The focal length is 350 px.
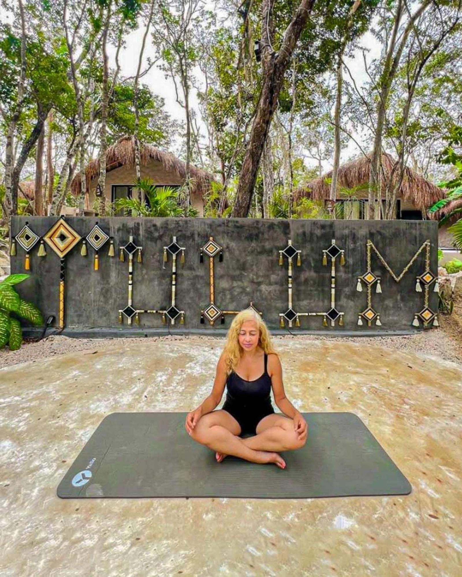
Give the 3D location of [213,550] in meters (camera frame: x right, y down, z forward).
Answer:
(-0.06, 0.95, 1.27)

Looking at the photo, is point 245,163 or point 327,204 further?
point 327,204

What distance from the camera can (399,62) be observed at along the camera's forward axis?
784cm

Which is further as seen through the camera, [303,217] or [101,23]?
[303,217]

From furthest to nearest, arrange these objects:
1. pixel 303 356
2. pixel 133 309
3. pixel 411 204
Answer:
pixel 411 204 > pixel 133 309 > pixel 303 356

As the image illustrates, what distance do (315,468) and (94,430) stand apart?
1327mm

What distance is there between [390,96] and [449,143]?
14.2 feet

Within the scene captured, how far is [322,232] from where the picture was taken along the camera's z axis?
4605mm

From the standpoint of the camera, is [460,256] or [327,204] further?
[460,256]

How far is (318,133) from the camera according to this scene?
1535 cm

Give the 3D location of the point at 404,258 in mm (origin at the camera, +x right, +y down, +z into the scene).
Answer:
(2271, -391, 4609)

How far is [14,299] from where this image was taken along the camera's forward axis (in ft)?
13.4

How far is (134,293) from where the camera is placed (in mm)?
4578

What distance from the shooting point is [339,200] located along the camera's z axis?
35.9 feet

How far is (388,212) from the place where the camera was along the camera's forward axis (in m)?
7.78

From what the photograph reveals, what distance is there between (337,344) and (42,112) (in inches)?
329

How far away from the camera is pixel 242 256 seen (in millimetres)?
4609

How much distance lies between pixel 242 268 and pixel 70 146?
6995 millimetres

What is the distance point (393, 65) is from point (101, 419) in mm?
8225

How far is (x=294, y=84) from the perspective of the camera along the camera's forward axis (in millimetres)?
7707

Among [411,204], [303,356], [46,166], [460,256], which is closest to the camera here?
[303,356]

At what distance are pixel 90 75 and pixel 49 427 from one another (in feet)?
27.6

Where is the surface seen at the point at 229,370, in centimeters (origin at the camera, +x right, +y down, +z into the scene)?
(-1, 43, 184)
